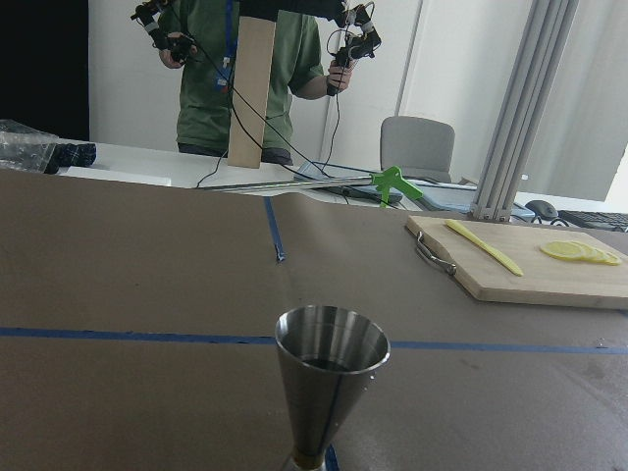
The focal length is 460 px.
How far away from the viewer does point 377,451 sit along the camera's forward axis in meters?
0.284

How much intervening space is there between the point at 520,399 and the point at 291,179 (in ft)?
3.243

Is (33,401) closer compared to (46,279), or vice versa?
(33,401)

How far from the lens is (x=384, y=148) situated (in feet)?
7.253

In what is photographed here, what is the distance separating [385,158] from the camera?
87.55 inches

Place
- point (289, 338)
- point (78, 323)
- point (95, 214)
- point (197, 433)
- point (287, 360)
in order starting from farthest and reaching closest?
point (95, 214), point (78, 323), point (197, 433), point (289, 338), point (287, 360)

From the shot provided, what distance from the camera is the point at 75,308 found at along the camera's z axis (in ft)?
1.230

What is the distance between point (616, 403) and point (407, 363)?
17.1 centimetres

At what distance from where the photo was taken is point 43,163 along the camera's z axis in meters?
0.911

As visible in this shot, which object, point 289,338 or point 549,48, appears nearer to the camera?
point 289,338

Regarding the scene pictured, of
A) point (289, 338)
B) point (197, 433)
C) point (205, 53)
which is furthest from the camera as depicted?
point (205, 53)

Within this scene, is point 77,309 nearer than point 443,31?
Yes

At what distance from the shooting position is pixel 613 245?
793 millimetres

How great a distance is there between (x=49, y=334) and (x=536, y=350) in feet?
1.361

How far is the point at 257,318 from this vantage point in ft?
1.323

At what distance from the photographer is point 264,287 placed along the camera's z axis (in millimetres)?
457

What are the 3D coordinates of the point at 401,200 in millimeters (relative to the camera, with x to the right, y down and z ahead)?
(240, -103, 1252)

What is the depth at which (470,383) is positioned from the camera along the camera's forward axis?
365 millimetres

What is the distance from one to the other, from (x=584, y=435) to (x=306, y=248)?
34.0cm

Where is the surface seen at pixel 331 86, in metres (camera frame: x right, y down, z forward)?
(0.055, -0.501, 1.511)

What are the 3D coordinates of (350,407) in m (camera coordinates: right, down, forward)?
(0.015, 0.069, 0.185)

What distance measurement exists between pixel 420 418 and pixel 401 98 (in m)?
2.547

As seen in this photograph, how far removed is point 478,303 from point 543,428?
184mm
